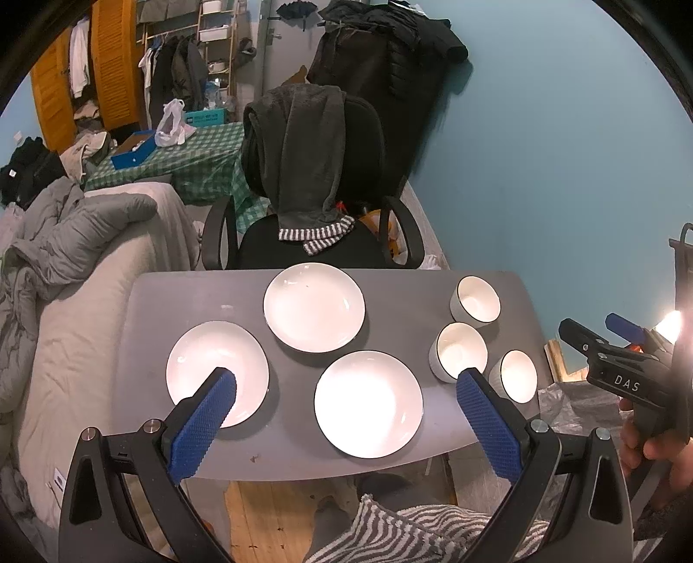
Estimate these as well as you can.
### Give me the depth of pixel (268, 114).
0.589 m.

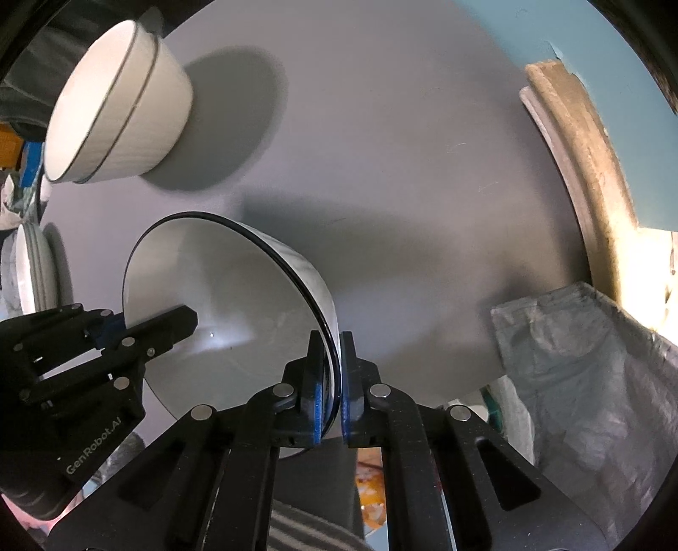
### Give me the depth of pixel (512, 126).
0.106 m.

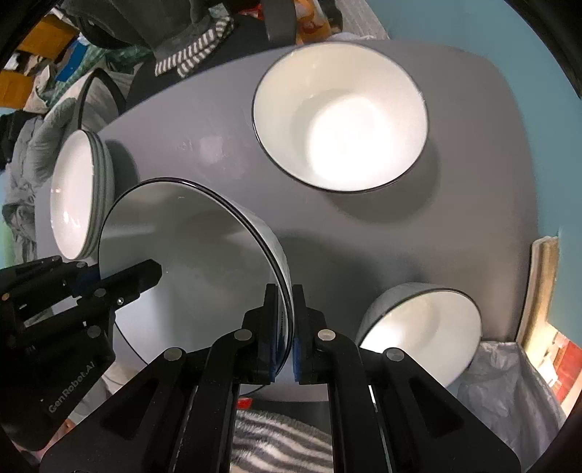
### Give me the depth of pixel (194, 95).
0.190 m.

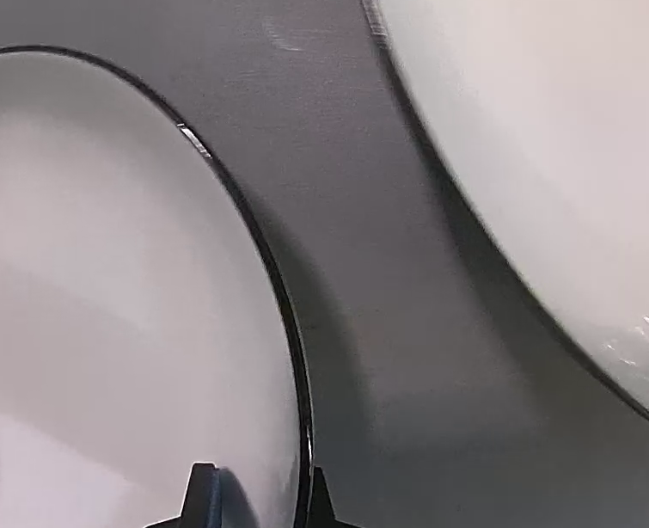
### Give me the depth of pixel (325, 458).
0.126 m.

